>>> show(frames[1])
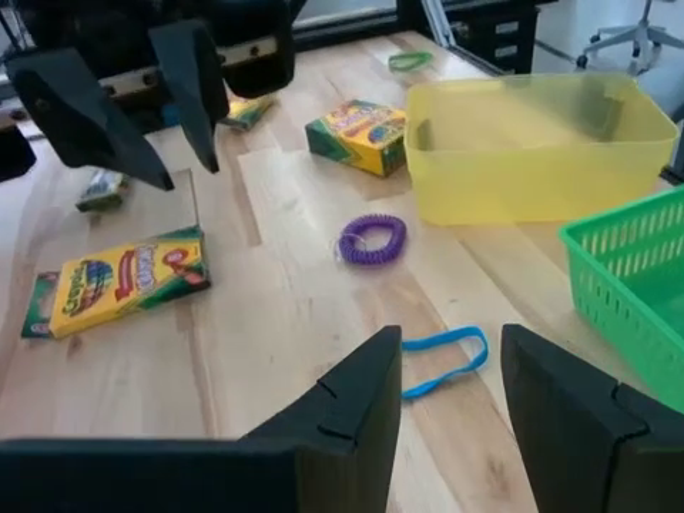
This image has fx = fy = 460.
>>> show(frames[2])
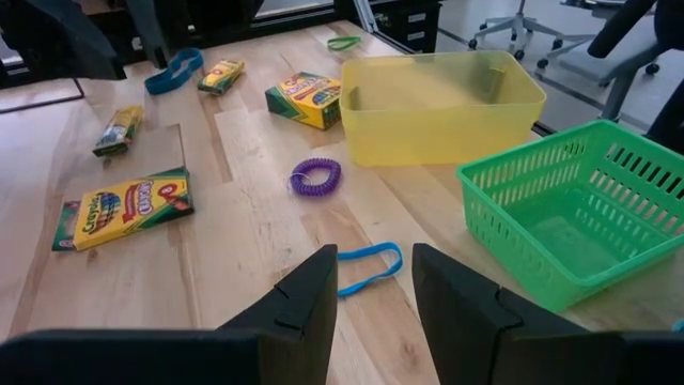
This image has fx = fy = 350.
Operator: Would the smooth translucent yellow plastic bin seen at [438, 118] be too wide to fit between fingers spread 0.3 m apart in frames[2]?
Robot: no
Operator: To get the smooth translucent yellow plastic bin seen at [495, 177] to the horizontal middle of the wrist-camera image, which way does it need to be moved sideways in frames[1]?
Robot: left
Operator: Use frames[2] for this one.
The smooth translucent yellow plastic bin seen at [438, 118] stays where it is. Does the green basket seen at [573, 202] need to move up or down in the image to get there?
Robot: up
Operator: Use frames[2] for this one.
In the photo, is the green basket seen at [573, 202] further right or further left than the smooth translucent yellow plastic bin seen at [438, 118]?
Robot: right
